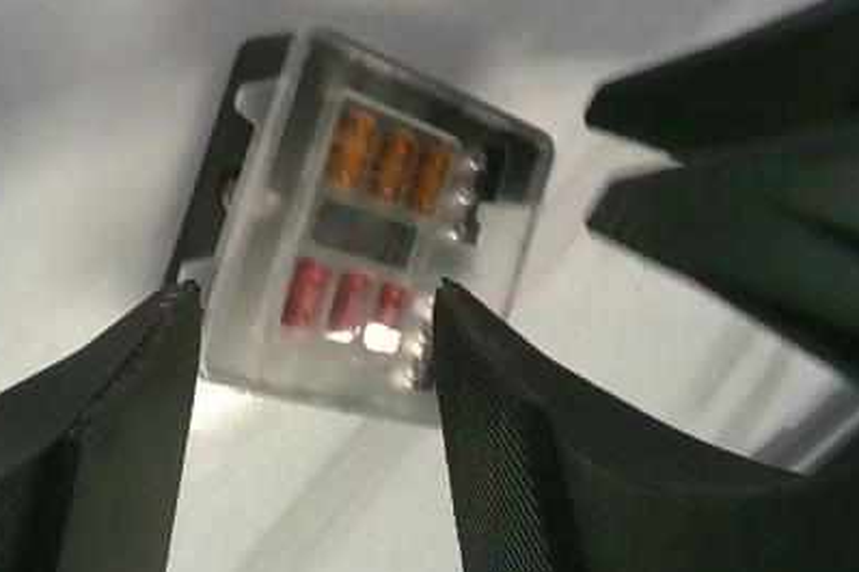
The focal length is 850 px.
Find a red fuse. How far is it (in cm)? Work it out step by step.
Position in the image: (311, 275)
Endpoints: (294, 329), (315, 261)
Apparent size = √((315 − 294)² + (329 − 261)²) = 71 px
Actual size ≈ 1.6 cm
Distance = focal length × actual size ÷ apparent size = 850 × 1.6 ÷ 71 = 19.2 cm
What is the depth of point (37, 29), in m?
0.19
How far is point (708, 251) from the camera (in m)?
0.17
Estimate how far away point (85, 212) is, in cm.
19.8
